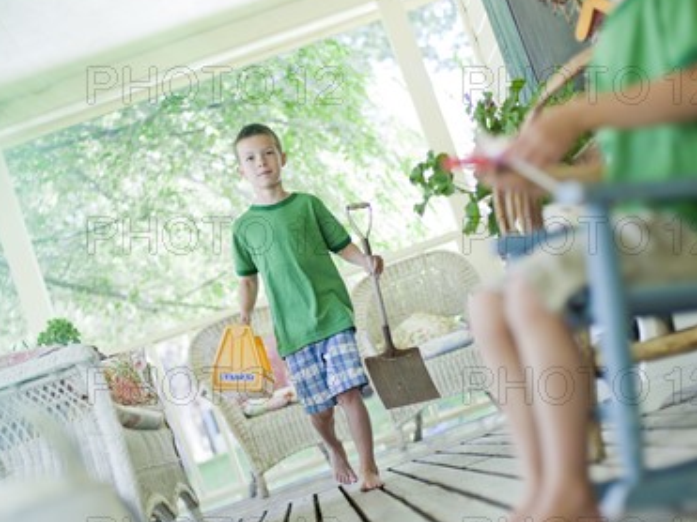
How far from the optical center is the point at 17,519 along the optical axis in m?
1.00

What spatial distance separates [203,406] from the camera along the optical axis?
6.98 m

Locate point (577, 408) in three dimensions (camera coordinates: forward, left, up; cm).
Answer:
(120, -27, -18)

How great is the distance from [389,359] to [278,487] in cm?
254

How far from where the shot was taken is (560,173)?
1.20m

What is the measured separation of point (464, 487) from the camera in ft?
7.60

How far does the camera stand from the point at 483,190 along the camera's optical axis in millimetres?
2801

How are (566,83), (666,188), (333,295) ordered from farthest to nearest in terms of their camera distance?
(333,295) > (566,83) > (666,188)

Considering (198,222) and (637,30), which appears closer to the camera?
(637,30)

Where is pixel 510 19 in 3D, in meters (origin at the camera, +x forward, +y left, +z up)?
(3.49, -0.56, 0.84)

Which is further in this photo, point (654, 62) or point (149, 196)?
point (149, 196)

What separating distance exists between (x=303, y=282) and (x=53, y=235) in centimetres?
515

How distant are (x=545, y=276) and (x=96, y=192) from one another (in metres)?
7.23

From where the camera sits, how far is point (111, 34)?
250 inches

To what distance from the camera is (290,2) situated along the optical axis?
22.6 feet

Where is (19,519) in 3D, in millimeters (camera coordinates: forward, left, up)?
(996, 342, -269)

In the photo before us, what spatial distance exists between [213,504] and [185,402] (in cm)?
77

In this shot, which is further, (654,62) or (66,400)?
(66,400)

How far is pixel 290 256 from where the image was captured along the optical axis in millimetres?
3504

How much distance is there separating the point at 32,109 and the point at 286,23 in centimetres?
185

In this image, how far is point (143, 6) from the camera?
20.2 feet

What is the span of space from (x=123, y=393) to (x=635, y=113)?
8.00 ft

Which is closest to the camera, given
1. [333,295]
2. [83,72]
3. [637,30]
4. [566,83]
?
[637,30]
